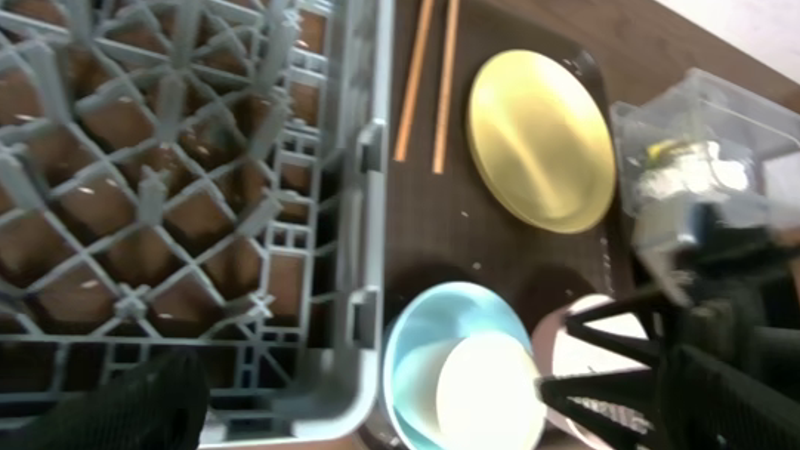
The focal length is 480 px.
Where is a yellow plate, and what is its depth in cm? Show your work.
Location: (539, 135)
Opposite edges: (507, 52), (572, 231)
Span in pixels = √((572 − 507)² + (231 − 52)²) = 190 px
Real span ≈ 18.3 cm
Distance = focal length × real span ÷ span in pixels = 480 × 18.3 ÷ 190 = 46.2 cm
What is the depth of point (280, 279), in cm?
31.1
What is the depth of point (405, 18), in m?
0.436
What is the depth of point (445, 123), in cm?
42.3
